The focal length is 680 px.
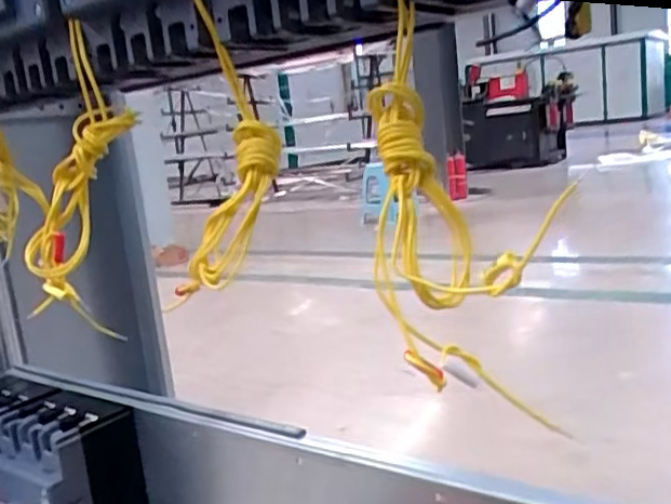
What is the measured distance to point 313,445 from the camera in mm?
364

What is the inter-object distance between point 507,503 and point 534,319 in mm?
2425

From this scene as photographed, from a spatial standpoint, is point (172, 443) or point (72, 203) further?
point (172, 443)

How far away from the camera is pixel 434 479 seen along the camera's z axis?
317 mm

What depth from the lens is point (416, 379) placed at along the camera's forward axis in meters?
2.342

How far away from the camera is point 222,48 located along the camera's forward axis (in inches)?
10.71

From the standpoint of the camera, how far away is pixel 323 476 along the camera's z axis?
0.357m

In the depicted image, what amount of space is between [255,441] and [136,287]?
0.360 m

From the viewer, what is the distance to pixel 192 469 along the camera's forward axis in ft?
1.408

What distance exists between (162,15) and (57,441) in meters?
0.269

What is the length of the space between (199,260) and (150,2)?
11.3 cm

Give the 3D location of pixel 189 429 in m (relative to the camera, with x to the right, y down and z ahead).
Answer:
(-0.090, 0.110, 0.421)

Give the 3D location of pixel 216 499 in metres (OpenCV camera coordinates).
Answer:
(-0.074, 0.153, 0.421)

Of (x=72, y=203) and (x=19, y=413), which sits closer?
(x=72, y=203)

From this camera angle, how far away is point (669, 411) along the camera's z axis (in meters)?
1.643

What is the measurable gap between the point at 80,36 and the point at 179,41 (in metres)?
0.065

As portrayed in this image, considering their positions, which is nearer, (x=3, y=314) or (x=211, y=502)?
(x=211, y=502)

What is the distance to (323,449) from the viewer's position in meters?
0.358

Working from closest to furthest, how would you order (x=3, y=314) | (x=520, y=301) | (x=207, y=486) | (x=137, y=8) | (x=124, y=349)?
(x=137, y=8) → (x=207, y=486) → (x=3, y=314) → (x=124, y=349) → (x=520, y=301)

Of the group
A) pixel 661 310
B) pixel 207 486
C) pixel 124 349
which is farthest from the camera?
pixel 661 310

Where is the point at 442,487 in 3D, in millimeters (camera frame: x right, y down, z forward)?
(49, 108, 313)

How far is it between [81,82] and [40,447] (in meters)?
0.234

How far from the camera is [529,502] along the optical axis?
29.3cm
